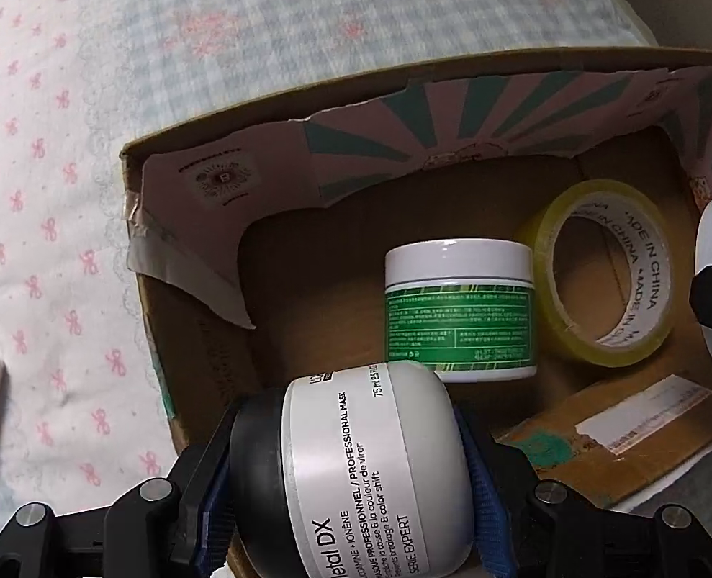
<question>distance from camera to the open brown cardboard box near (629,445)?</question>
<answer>~0.150 m</answer>
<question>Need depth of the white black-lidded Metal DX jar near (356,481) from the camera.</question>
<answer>~0.077 m</answer>
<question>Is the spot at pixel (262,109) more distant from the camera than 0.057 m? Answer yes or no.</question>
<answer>yes</answer>
